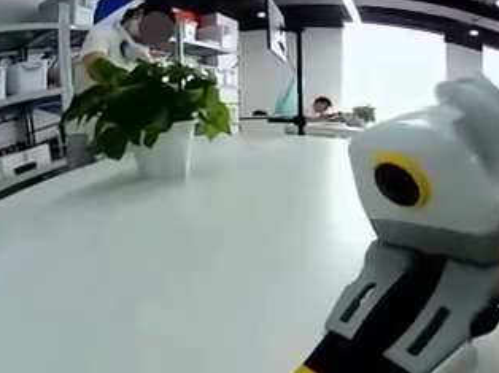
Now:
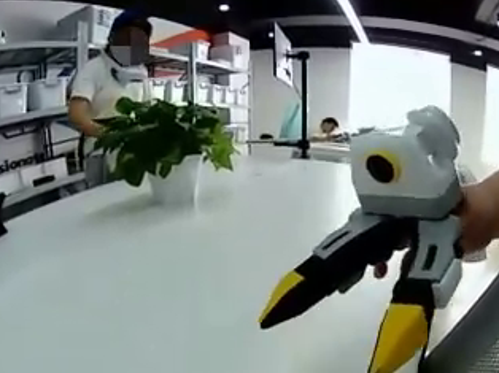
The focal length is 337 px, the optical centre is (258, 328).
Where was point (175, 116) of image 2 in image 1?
[162, 77]
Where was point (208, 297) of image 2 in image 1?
[213, 291]
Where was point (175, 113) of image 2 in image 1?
[162, 74]
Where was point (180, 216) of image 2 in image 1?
[170, 192]
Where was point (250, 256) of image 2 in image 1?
[263, 233]
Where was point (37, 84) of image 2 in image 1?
[16, 68]
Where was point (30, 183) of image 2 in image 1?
[12, 171]
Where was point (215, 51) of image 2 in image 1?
[203, 31]
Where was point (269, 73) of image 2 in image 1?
[261, 49]
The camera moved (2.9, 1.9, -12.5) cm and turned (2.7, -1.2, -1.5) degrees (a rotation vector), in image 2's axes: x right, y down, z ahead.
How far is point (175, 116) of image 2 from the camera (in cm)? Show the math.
Match in image 1: (162, 77)
Lens distortion: too large to triangulate
Depth: about 68.3 cm
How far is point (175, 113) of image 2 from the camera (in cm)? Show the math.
Match in image 1: (162, 74)
Lens distortion: too large to triangulate
Depth: about 68.7 cm
